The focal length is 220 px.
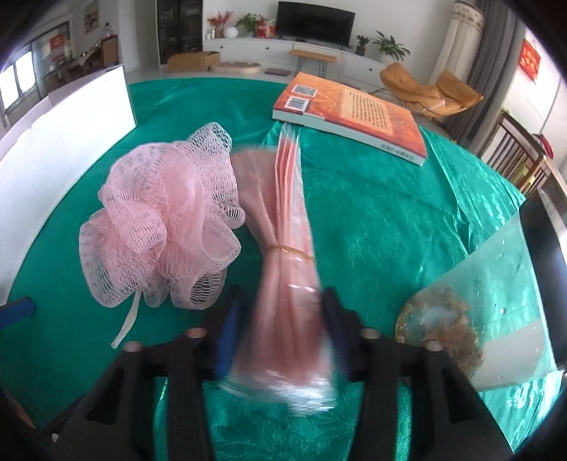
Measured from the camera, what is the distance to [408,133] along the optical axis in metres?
0.236

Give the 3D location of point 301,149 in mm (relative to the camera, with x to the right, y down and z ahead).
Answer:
(21, -87, 213)

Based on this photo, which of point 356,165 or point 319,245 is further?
point 356,165

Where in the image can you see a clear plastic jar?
[496, 312]

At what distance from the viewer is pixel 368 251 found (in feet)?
0.502

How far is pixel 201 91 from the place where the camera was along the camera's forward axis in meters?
0.302

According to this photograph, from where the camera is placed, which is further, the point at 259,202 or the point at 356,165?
the point at 356,165

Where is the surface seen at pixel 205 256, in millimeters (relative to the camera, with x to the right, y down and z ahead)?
(-33, 9, 91)

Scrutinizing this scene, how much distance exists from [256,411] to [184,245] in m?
0.094

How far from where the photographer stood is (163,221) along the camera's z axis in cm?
8.3

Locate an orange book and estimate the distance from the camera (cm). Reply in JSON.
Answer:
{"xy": [351, 114], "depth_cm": 23.9}

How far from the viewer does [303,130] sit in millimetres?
237

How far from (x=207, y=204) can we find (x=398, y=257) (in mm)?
141

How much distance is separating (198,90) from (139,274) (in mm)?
363

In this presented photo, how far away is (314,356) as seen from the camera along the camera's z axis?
86 millimetres

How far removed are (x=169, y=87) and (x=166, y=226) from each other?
41.5 centimetres

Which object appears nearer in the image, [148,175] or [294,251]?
[148,175]

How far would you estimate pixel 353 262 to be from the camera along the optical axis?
0.147 m

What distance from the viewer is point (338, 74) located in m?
1.928
